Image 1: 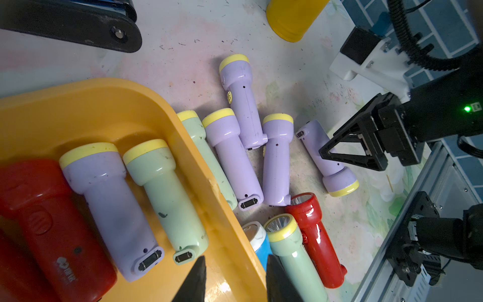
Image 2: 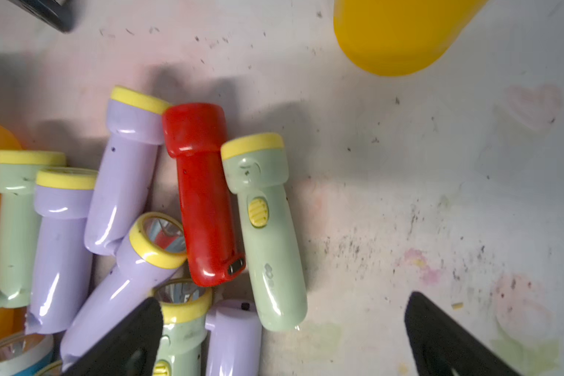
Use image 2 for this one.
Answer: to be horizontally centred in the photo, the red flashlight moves right.
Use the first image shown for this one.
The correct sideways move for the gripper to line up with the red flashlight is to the right.
